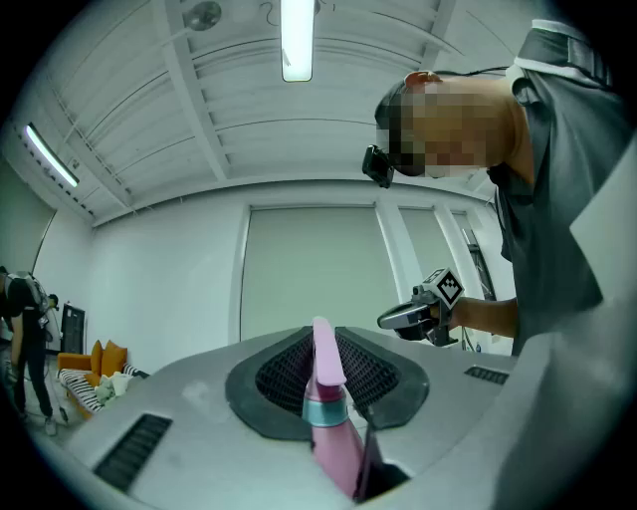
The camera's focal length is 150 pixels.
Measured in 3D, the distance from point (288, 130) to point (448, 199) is 2.4 metres.
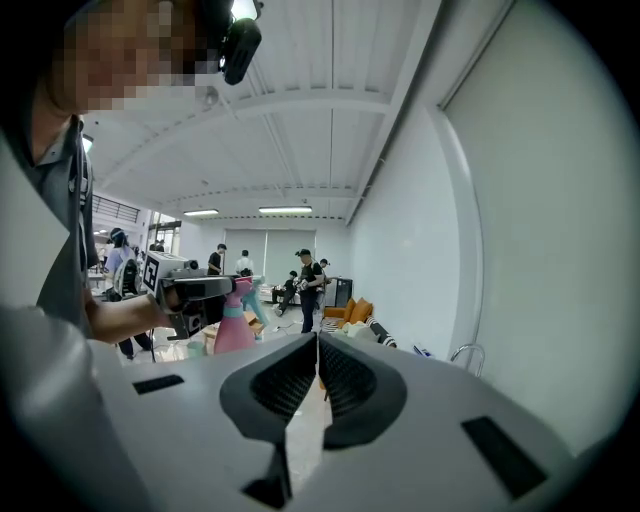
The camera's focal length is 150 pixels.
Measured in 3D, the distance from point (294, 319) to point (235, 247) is 2.8 metres.
